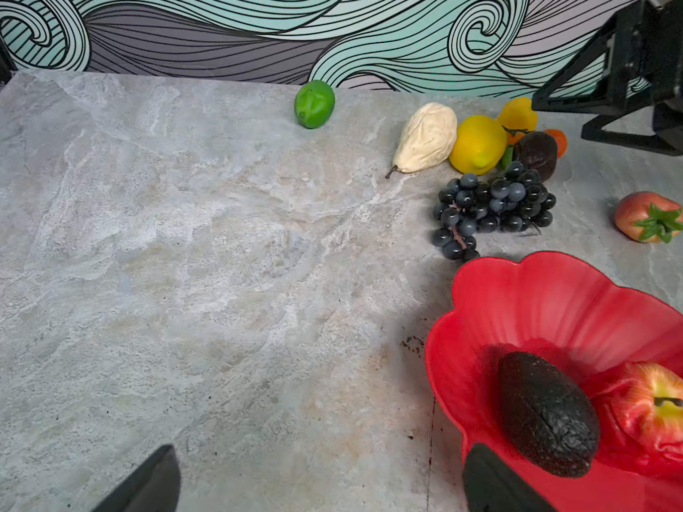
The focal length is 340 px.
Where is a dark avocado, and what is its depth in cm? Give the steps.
Position in the image: (548, 415)
Edges: (516, 448), (573, 381)
Size in the image = √((573 - 516)² + (448 - 381)²) = 88 px
Physical size ≈ 5.9 cm
Depth = focal length · physical size / size in the image = 340 · 5.9 / 88 = 22.8 cm
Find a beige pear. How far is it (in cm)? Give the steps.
Position in the image: (429, 133)
Edges: (400, 136), (449, 153)
Size in the image = √((449 - 400)² + (153 - 136)²) = 52 px
Physical size ≈ 6.6 cm
Depth = focal length · physical size / size in the image = 340 · 6.6 / 52 = 43.2 cm
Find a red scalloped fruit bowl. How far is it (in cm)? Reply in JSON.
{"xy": [545, 305], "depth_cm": 31.1}
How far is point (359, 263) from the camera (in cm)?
34.3
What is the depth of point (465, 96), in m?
0.574
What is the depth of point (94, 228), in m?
0.335
